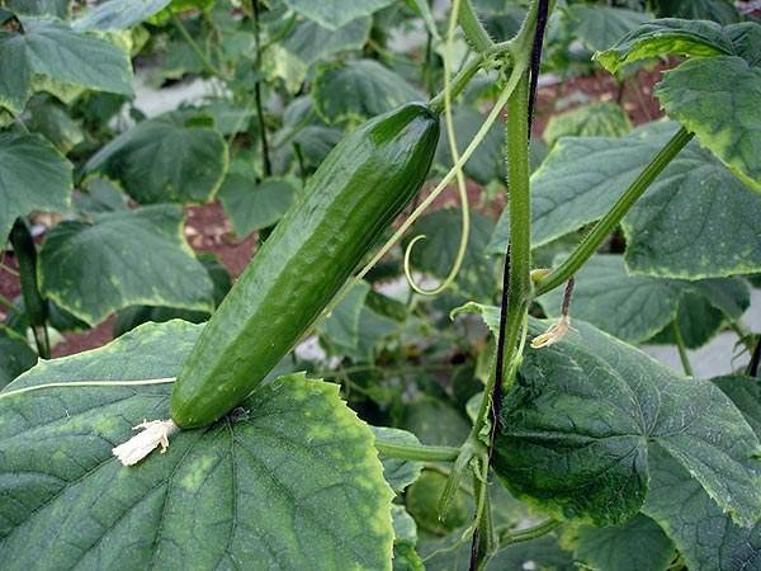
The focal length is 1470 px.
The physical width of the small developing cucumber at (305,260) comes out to 1.2 inches.
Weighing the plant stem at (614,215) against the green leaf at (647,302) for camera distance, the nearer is the plant stem.
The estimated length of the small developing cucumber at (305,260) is 5.7 inches.
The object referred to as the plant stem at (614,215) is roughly 3.3 inches long.
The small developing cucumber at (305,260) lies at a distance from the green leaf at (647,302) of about 14.7 inches.
